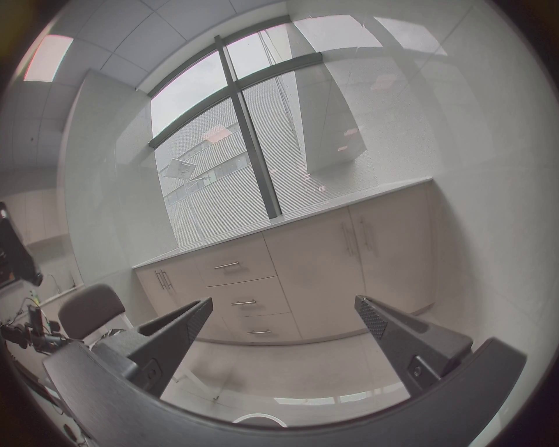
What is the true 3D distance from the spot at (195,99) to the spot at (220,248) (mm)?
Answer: 1493 mm
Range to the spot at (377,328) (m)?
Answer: 0.063 m
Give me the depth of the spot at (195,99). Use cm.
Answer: 110.1 cm
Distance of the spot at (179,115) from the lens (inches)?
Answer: 44.5 in
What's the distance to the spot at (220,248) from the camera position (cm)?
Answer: 71.0 cm
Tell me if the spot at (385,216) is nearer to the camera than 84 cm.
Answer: Yes
